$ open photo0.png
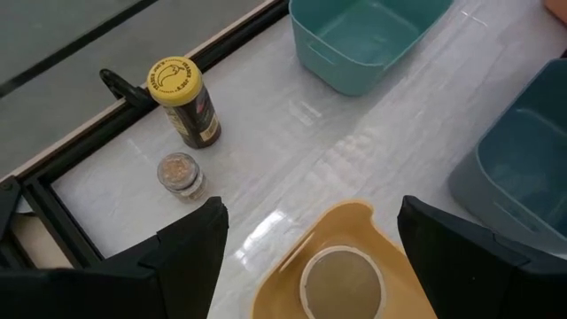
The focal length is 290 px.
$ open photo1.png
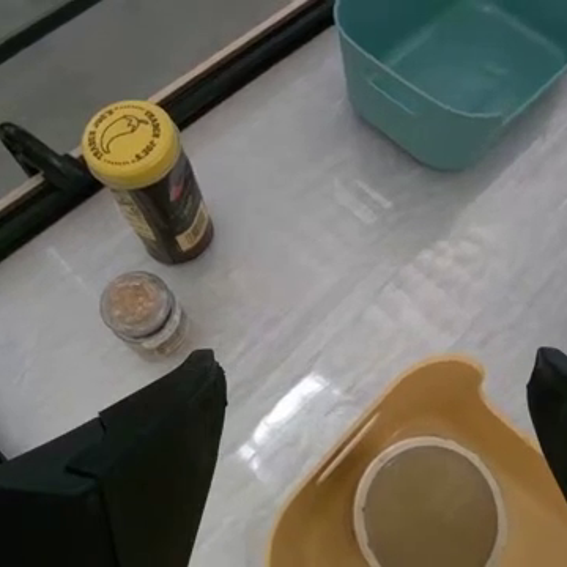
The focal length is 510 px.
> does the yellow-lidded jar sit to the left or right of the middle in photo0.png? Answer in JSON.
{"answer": "left"}
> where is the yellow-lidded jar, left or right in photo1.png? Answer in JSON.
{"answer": "left"}
